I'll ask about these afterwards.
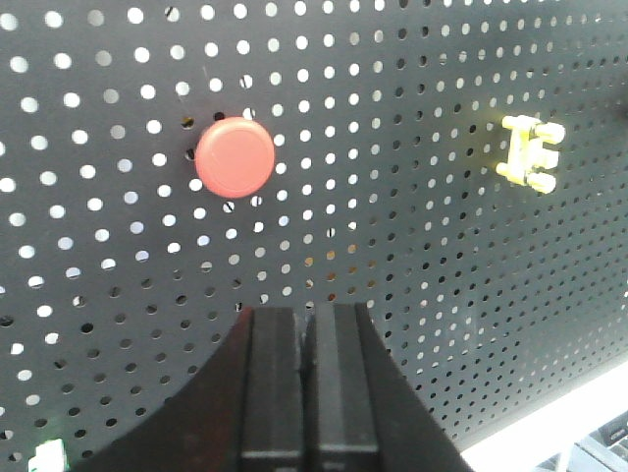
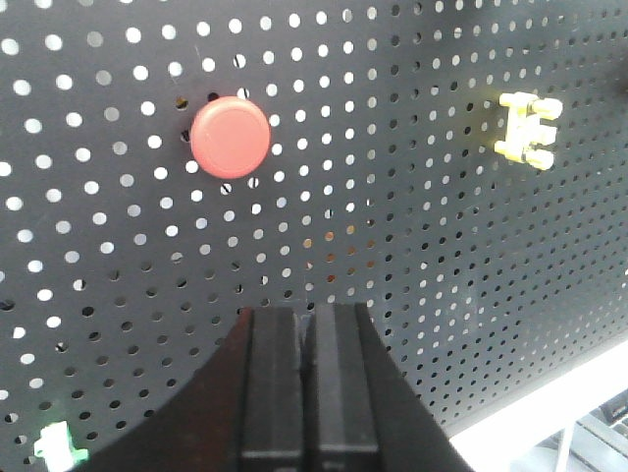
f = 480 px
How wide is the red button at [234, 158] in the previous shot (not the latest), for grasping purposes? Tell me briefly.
About 1.5 inches across.
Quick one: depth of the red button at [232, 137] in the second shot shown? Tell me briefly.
8.9 inches.
